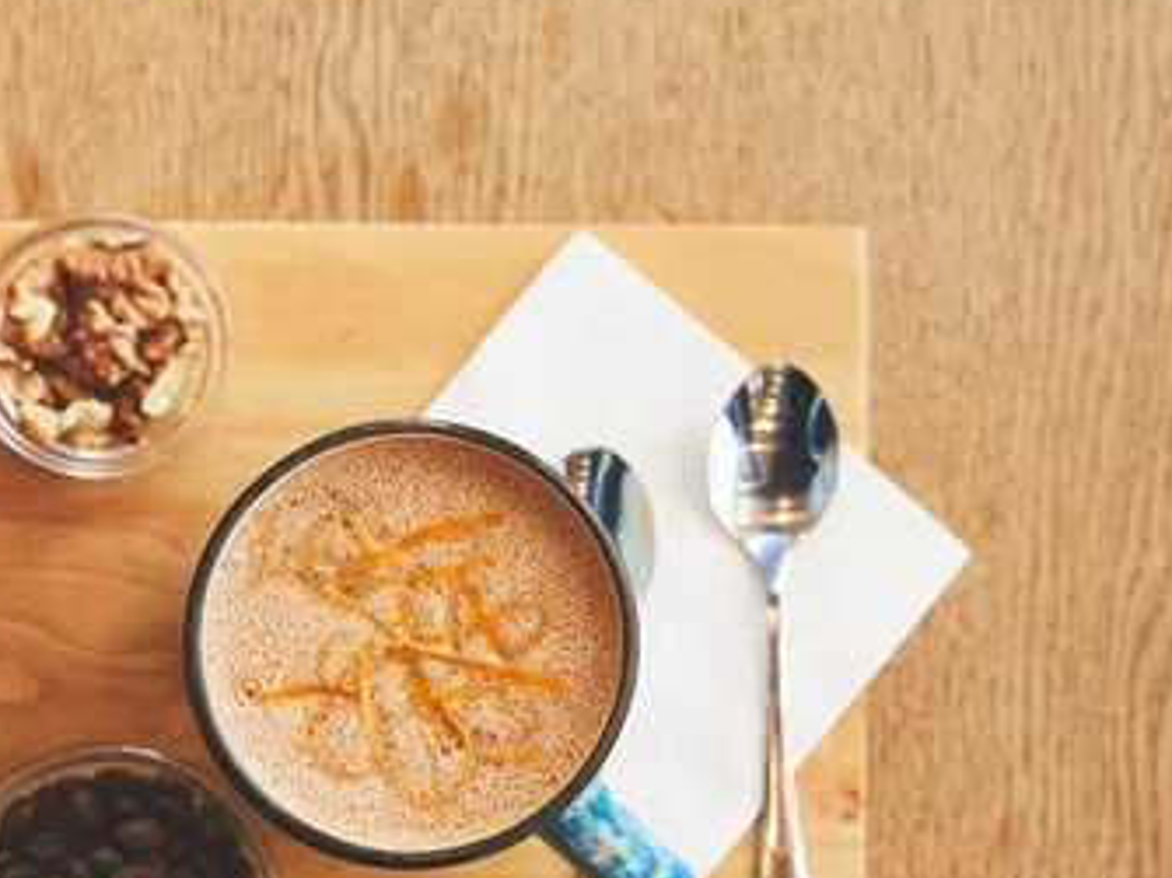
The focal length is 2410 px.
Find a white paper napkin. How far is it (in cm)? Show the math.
Pixel: (704, 578)
Edges: (558, 257), (802, 753)
Span in the image = √((802 − 558)² + (753 − 257)²) = 553 px
True span ≈ 13.0 cm
Distance from the camera = focal length × true span ÷ span in the image = 2410 × 13.0 ÷ 553 = 56.7 cm
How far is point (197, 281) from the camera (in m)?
0.554
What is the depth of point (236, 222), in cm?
58.0
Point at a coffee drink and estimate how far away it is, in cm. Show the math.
Pixel: (411, 645)
Edges: (194, 680), (620, 599)
Span in the image = √((620 − 194)² + (680 − 599)²) = 434 px
True span ≈ 9.4 cm
Distance from the camera = focal length × true span ÷ span in the image = 2410 × 9.4 ÷ 434 = 52.2 cm
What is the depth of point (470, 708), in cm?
51.9
